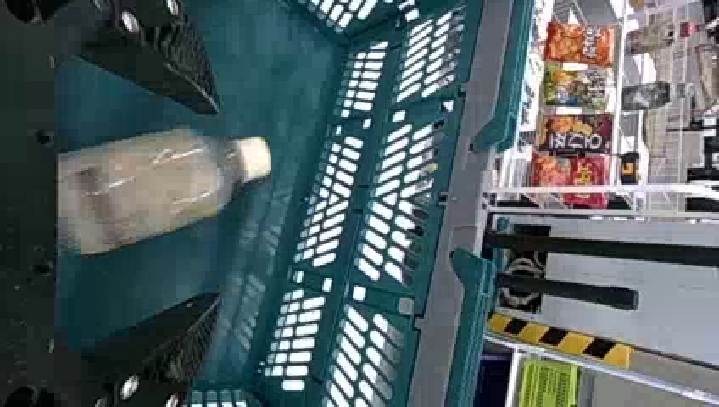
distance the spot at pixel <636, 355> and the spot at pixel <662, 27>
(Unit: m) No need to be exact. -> Best guess: 1.29 m.
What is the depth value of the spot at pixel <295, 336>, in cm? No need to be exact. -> Close to 37 cm.
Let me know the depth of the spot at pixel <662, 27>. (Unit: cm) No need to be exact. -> 95 cm.
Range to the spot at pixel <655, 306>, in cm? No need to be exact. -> About 153 cm.
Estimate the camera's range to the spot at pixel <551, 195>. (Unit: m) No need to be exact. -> It's roughly 1.19 m from the lens.
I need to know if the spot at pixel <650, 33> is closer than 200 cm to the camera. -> Yes.
